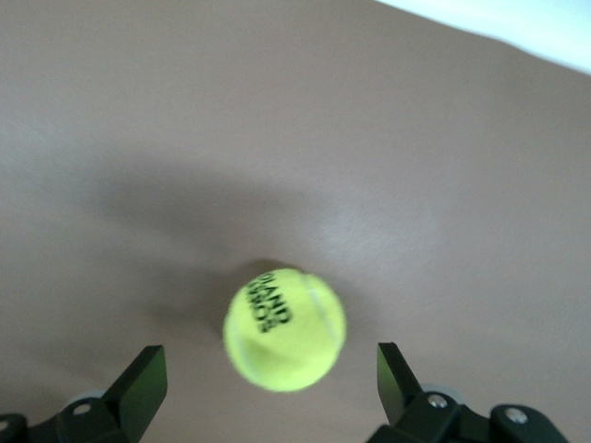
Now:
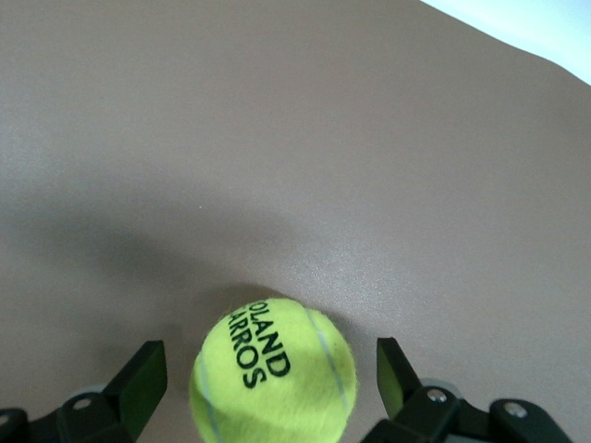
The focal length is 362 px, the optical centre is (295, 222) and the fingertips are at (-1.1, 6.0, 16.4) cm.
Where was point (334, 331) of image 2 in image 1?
[325, 288]
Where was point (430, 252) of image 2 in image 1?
[406, 215]
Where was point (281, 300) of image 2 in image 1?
[285, 269]
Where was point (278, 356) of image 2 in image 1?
[283, 310]
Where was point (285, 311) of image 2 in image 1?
[287, 278]
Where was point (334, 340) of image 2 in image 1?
[323, 295]
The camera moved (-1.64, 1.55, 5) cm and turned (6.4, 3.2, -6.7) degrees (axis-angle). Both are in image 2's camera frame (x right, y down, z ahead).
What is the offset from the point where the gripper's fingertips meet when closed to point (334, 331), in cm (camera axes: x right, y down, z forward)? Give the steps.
Match in image 1: (325, 288)
Lens distortion: small
Without the rotation = (325, 288) rotated by (-6.4, -3.2, 6.7) degrees = (295, 332)
Parallax in x = 295 - 334 = -39 px
Pixels from centre = 295 - 295 = 0 px
Depth = (focal length * move right - pixels from centre * move ahead) / parallax = (362 * (-1.64) - 0 * 5) / (-39) = (-593.68 - 0) / (-39) = -593.68 / (-39) = 15.2 cm
Right of the camera = (x - centre x) * depth / focal length = (334 - 295) * 15.2 / 362 = 1.6 cm
Down from the camera = (y - centre y) * depth / focal length = (331 - 222) * 15.2 / 362 = 4.6 cm
Offset = (right, down, depth) - fingertips = (1.6, 4.6, 15.2) - (-1.1, 6.0, 16.4) = (2.7, -1.4, -1.2) cm
Is that point where the fingertips would close? maybe
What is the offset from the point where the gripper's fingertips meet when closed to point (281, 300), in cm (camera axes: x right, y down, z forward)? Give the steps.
Match in image 1: (285, 269)
Lens distortion: small
Without the rotation = (285, 269) rotated by (-6.4, -3.2, 6.7) degrees = (256, 308)
Parallax in x = 256 - 281 = -25 px
Pixels from centre = 256 - 295 = -39 px
Depth = (focal length * move right - pixels from centre * move ahead) / parallax = (362 * (-1.64) - (-39) * 5) / (-25) = (-593.68 - (-195)) / (-25) = -398.68 / (-25) = 15.9 cm
Right of the camera = (x - centre x) * depth / focal length = (281 - 295) * 15.9 / 362 = -0.6 cm
Down from the camera = (y - centre y) * depth / focal length = (300 - 222) * 15.9 / 362 = 3.4 cm
Offset = (right, down, depth) - fingertips = (-0.6, 3.4, 15.9) - (-1.1, 6.0, 16.4) = (0.5, -2.6, -0.5) cm
Is that point where the fingertips would close? no
